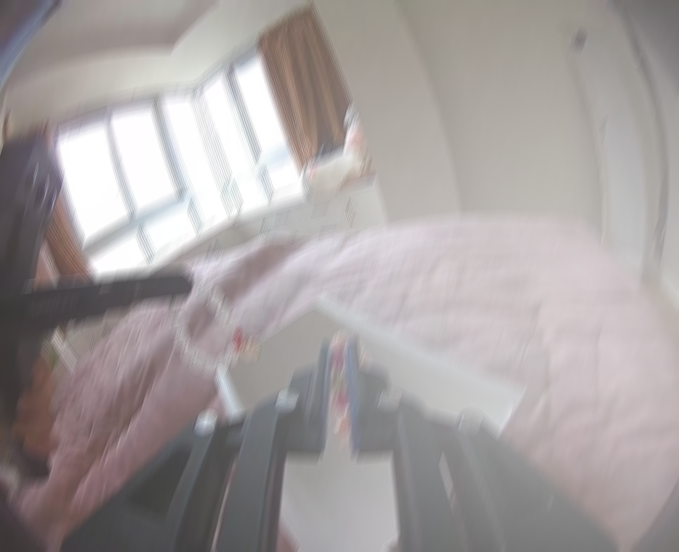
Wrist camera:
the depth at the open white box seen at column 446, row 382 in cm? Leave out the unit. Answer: 19.3
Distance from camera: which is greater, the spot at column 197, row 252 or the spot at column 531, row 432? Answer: spot at column 197, row 252
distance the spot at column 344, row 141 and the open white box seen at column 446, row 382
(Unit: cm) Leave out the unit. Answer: 201.9
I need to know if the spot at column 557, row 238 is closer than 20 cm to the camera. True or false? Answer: false
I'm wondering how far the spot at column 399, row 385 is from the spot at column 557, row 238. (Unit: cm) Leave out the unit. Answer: 48.8
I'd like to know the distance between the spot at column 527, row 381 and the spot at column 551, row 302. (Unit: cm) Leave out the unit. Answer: 15.6
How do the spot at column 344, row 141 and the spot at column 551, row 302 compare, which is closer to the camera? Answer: spot at column 551, row 302
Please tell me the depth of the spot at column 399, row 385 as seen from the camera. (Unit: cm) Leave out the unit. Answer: 26.5
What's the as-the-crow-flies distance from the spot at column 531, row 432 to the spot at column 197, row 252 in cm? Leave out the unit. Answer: 216.0
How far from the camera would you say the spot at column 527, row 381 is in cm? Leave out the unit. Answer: 22.4
